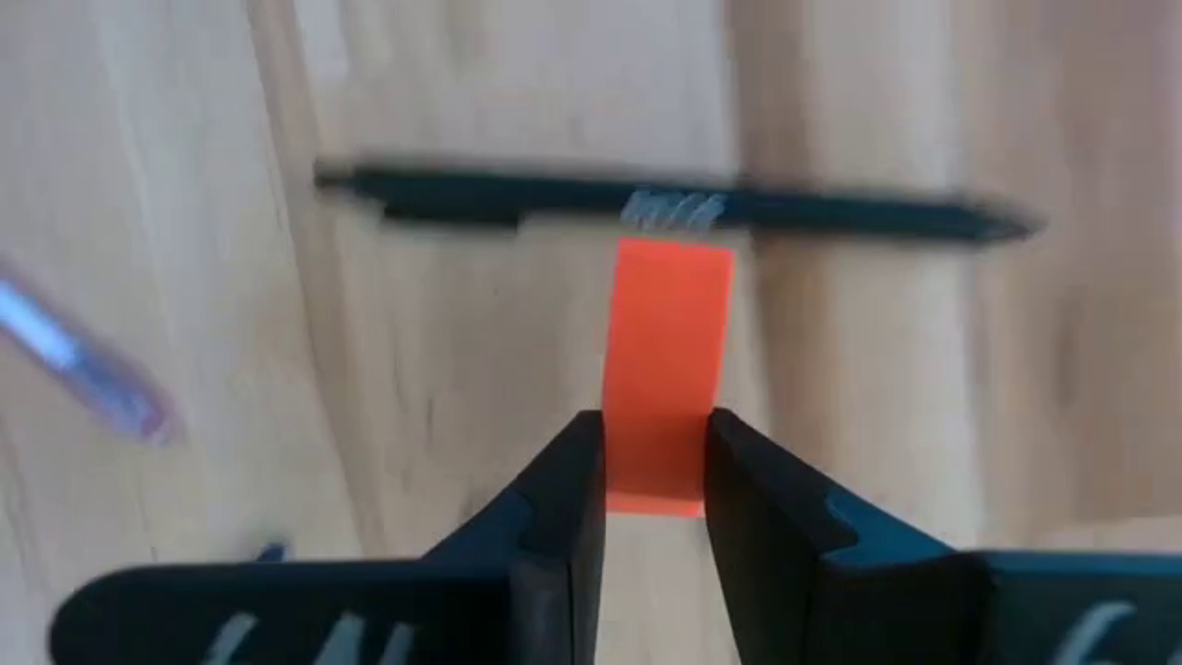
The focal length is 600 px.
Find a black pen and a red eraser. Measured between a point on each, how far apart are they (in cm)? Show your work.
Black pen: pixel (647, 200), depth ≈ 12.5 cm
Red eraser: pixel (669, 351), depth ≈ 9.6 cm
Difference across the image ≈ 3.1 cm
Depth difference = 12.5 − 9.6 = 2.9 cm
Total distance = √(difference across the image² + depth difference²) = √(3.1² + 2.9²) = 4.2 cm
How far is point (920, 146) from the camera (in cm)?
12.4
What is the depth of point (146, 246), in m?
0.136
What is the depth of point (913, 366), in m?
0.129
